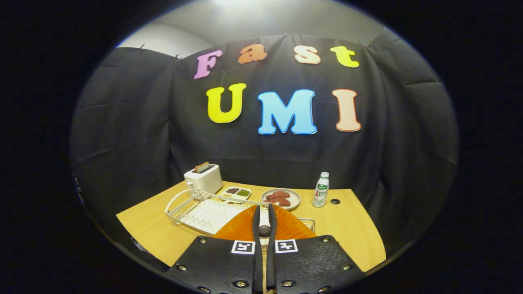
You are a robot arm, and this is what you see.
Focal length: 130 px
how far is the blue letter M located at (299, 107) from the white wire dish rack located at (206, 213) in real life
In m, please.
0.800
